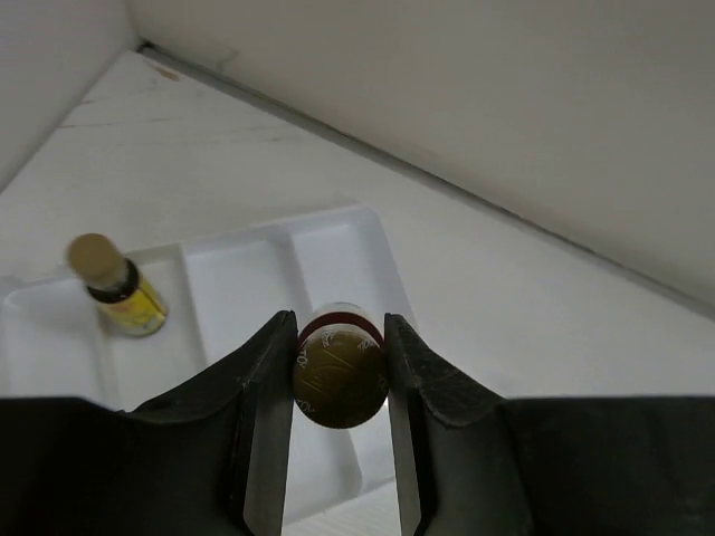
(1) quick q: the small bottle at column 341, row 385 farther from cam than the yellow bottle at column 117, row 288? True or false?
Solution: false
(2) Check whether the distance from the camera to the white tray at column 251, row 279 exceeds 90 cm. True or false?
Solution: false
(3) the depth at point column 173, row 53 in centimeters? Number only.
Solution: 52.5
